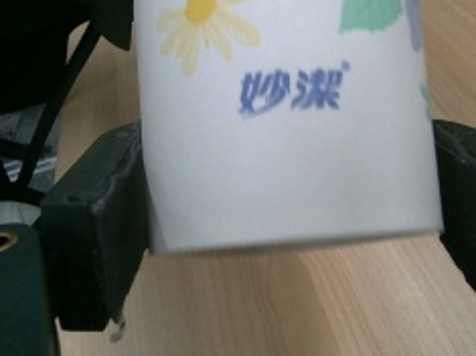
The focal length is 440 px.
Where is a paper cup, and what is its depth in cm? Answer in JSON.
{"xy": [282, 92], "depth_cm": 6.9}
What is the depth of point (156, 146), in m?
0.079
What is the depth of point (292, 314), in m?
0.201
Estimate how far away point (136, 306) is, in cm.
21.7
